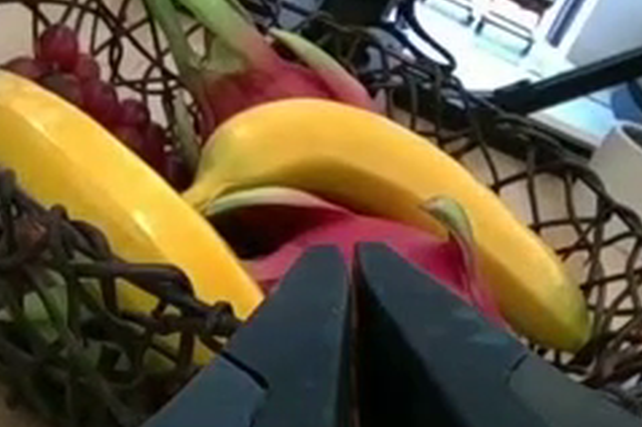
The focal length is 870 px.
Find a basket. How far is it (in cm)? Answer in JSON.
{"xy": [92, 363], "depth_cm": 21.9}
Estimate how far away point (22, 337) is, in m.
0.23
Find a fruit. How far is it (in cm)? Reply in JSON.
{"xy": [321, 149], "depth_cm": 33.3}
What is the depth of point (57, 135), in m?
0.26
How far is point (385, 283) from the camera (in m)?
0.09
